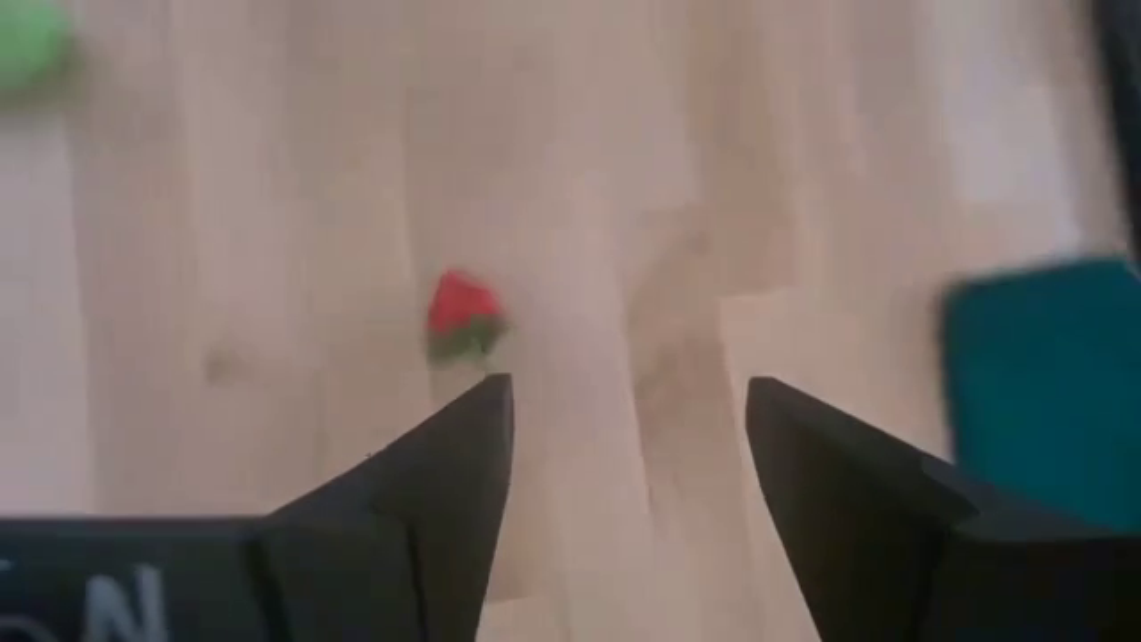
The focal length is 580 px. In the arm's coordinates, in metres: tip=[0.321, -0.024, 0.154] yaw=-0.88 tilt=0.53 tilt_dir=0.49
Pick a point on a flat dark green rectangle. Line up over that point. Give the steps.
Flat dark green rectangle: pixel (1045, 364)
Where the gripper would land: (552, 416)
Gap right in the picture ≈ 0.255 m
Gap up in the picture ≈ 0.027 m
Picture right, in the arm's axes = (cos(yaw), sin(yaw)) = (cos(-0.88), sin(-0.88)) = (0.637, -0.771)
Picture up, in the arm's axes = (-sin(yaw), cos(yaw)) = (0.771, 0.637)
Move = gap right × picture right + gap up × picture up = 0.255 × (0.637, -0.771) + 0.027 × (0.771, 0.637) = (0.183, -0.179) m
Goal = tip + move = (0.321, -0.024) + (0.183, -0.179) = (0.504, -0.203) m
Length of the move = √(0.183² + (-0.179)²) = 0.256 m
Lined up before moving (within 0.02 m)? 0.256 ≥ 0.02, so no
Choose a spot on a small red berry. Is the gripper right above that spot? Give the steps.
Small red berry: pixel (462, 316)
Where the gripper would land: (552, 416)
Gap right in the picture ≈ -0.041 m
Gap up in the picture ≈ 0.046 m
Picture right, in the arm's axes = (cos(yaw), sin(yaw)) = (cos(-0.88), sin(-0.88)) = (0.637, -0.771)
Picture up, in the arm's axes = (-sin(yaw), cos(yaw)) = (0.771, 0.637)
Move = gap right × picture right + gap up × picture up = -0.041 × (0.637, -0.771) + 0.046 × (0.771, 0.637) = (0.009, 0.061) m
Goal = tip + move = (0.321, -0.024) + (0.009, 0.061) = (0.330, 0.037) m
Length of the move = √(0.009² + 0.061²) = 0.062 m
Lined up (within 0.02 m)? 0.062 ≥ 0.02, so no
